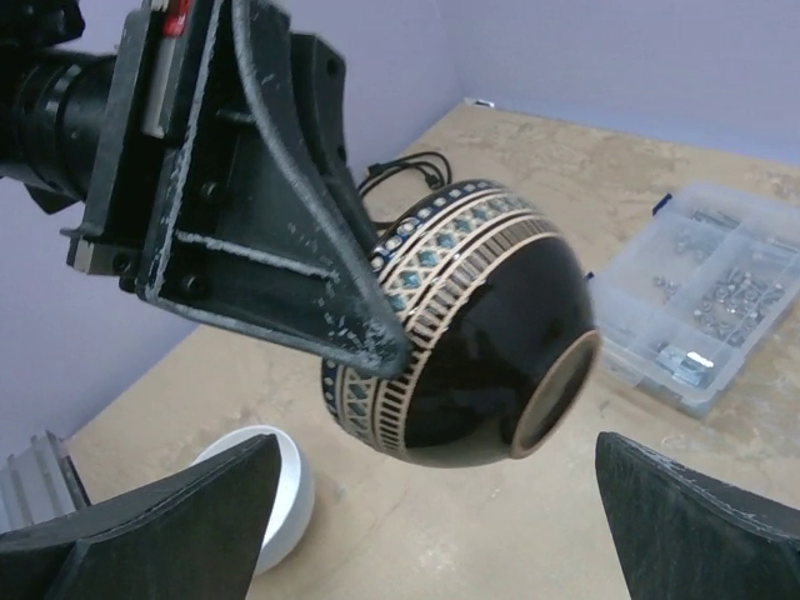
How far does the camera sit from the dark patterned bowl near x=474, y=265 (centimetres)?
16.2 centimeters.
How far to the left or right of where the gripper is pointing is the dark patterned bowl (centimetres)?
1.2 centimeters right.
